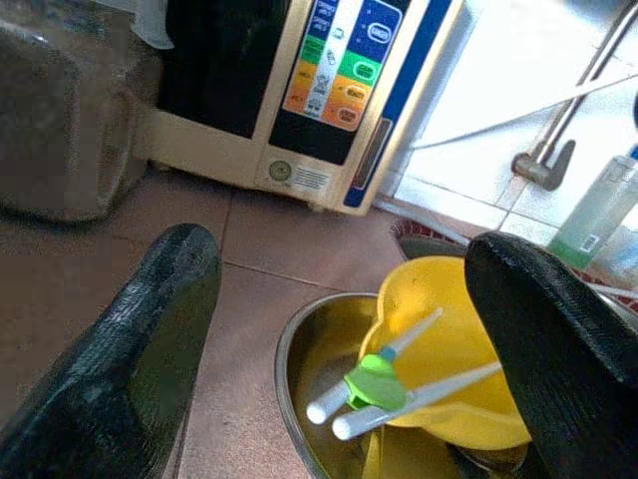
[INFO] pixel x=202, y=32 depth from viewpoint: 12 inches
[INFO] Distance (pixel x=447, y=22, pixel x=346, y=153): 5 inches
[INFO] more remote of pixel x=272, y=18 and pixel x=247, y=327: Pixel x=272, y=18
